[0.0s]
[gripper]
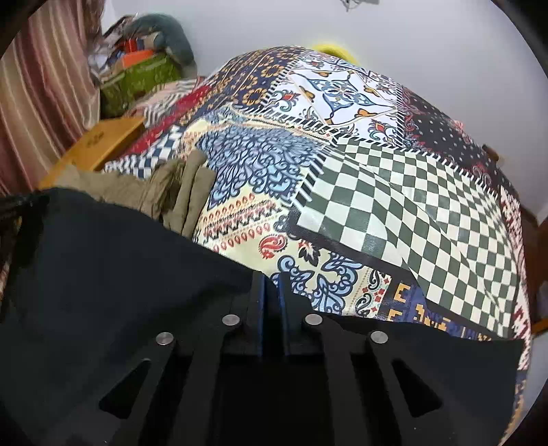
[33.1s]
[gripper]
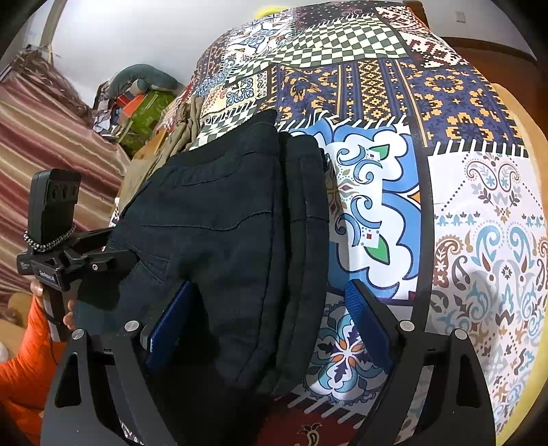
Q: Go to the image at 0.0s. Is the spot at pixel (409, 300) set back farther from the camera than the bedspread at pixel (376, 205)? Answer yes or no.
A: no
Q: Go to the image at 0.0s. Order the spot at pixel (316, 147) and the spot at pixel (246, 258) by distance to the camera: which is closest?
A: the spot at pixel (246, 258)
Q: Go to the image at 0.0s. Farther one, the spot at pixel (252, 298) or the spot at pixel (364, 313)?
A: the spot at pixel (364, 313)
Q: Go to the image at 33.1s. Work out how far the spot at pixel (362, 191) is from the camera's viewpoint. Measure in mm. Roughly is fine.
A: 124mm
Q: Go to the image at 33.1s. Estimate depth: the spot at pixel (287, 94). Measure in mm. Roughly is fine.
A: 202mm
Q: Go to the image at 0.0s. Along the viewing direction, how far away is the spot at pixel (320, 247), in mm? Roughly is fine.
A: 150mm
